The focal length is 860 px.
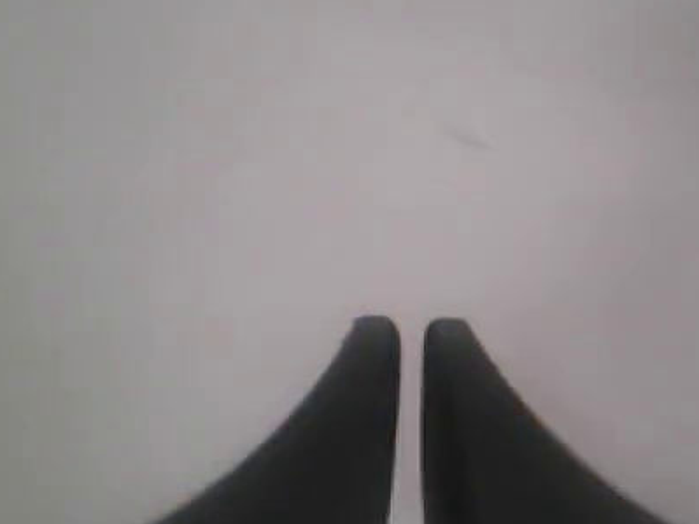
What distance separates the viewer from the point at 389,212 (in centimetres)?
46.7

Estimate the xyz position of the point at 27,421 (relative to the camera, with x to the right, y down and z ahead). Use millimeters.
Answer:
(-177, 87, 511)

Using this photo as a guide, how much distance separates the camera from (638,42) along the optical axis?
429mm

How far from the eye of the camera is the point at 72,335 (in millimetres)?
482

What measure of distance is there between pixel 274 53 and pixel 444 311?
7.42 inches

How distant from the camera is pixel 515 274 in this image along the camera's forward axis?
0.502 metres

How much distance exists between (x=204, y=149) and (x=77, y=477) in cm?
23.0

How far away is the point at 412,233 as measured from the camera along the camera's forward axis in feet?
1.565

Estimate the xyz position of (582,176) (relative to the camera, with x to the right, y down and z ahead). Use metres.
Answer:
(0.130, -0.047, 0.470)

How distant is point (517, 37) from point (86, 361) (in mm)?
289

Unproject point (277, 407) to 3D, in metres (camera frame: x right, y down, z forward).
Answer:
(-0.042, 0.086, 0.534)

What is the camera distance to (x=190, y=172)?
0.435m

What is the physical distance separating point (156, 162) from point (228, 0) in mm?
89

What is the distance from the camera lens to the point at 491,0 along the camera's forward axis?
0.406 m

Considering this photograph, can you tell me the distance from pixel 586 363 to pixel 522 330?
2.14 inches

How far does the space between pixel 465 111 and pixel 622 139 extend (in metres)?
0.094

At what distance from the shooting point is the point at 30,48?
15.11 inches

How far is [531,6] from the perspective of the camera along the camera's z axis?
1.347 feet
